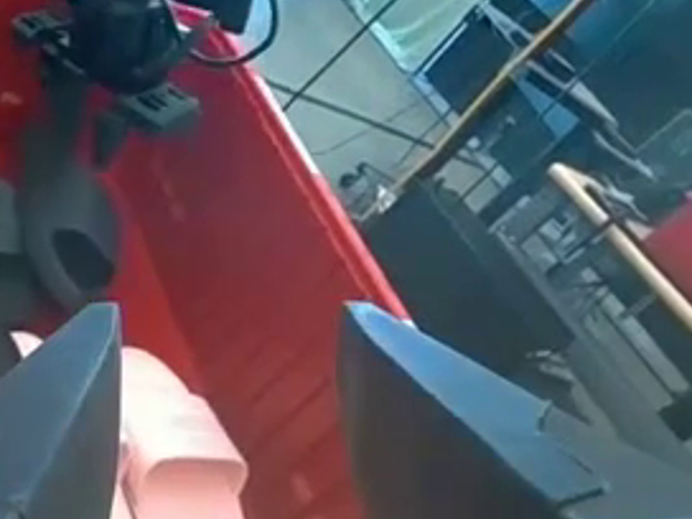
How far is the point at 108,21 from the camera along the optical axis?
1.892 feet

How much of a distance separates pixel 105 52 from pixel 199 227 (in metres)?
0.211

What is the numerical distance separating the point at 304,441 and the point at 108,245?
0.742 feet

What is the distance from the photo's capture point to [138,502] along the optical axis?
0.563 m

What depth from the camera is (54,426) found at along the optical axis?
68 mm

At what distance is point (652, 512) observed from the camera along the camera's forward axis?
0.210 feet

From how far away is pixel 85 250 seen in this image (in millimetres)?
665

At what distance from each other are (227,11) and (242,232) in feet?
0.669

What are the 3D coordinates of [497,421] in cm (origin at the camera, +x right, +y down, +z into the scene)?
(1.3, 1.4, 7.9)

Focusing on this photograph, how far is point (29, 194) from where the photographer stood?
0.652 meters

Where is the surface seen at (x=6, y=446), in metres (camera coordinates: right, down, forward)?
(-0.027, 0.015, 0.063)

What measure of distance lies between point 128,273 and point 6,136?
0.589 feet

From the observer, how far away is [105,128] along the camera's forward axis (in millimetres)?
612

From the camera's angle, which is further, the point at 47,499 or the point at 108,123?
the point at 108,123

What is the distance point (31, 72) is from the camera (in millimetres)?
706

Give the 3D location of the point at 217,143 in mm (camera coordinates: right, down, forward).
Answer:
(-119, -106, 751)

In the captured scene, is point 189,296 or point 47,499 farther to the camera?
point 189,296

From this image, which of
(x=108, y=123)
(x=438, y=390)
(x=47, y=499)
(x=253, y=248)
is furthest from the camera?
(x=253, y=248)

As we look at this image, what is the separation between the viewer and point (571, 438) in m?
0.076

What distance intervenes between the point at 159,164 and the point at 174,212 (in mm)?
59

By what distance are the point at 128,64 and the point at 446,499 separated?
572mm

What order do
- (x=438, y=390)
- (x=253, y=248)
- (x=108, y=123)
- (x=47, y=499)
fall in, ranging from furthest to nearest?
1. (x=253, y=248)
2. (x=108, y=123)
3. (x=438, y=390)
4. (x=47, y=499)
